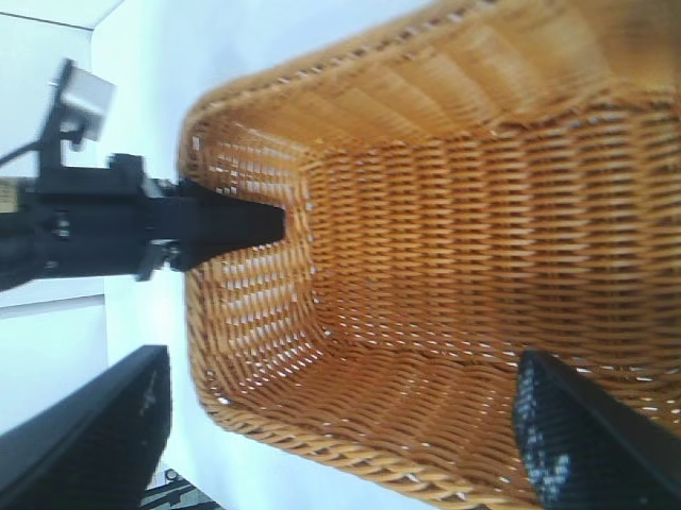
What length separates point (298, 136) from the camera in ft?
1.015

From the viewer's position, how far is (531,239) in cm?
25.4

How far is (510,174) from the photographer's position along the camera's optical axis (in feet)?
0.848

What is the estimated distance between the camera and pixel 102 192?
0.854ft

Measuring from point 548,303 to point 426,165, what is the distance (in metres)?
0.094

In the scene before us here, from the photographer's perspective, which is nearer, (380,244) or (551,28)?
(551,28)

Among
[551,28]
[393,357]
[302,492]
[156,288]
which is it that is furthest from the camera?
[156,288]

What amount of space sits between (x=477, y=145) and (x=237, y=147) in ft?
0.444

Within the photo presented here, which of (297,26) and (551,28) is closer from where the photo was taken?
(551,28)

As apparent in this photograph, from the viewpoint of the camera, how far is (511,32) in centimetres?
18.8

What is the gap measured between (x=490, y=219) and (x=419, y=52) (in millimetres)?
95

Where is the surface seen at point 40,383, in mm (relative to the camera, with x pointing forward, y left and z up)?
(816, 442, -199)

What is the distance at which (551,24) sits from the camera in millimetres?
182

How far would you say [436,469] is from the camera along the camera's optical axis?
21.6cm

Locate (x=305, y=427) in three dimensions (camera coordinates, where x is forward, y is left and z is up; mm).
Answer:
(270, 18, -88)

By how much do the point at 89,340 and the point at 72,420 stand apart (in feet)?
2.761

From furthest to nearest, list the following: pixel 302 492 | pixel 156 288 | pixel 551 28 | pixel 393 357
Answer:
pixel 156 288
pixel 302 492
pixel 393 357
pixel 551 28

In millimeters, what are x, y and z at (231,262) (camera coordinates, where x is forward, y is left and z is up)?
(330, 67, -10)

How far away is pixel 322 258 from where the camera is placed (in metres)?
0.354

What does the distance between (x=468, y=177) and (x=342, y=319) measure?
0.125m

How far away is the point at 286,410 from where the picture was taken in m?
0.290

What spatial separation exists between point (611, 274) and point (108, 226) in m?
0.224
